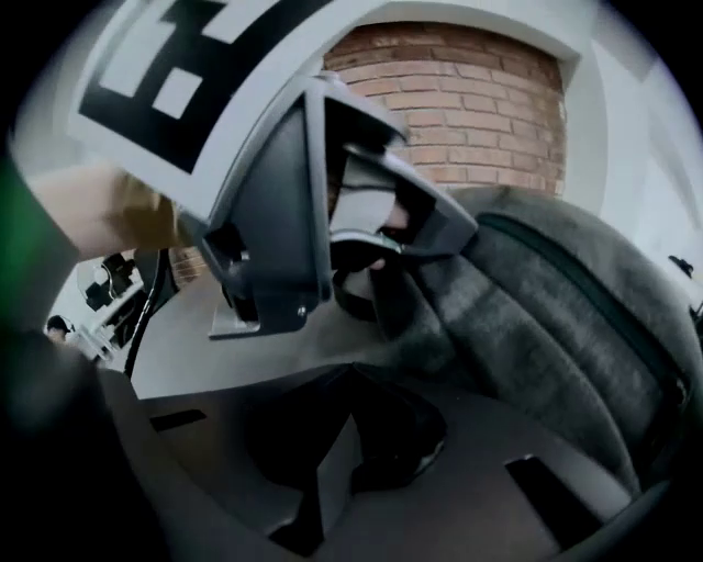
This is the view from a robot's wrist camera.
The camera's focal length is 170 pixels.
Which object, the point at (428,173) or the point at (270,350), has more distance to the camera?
I'd go with the point at (428,173).

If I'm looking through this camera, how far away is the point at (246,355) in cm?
About 20.0 cm.

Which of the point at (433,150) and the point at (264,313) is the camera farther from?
The farther one is the point at (433,150).

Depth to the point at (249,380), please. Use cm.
16.8 cm.

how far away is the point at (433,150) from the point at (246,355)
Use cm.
67.0 cm or so.

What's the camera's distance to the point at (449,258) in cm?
Estimated at 11.1 cm.

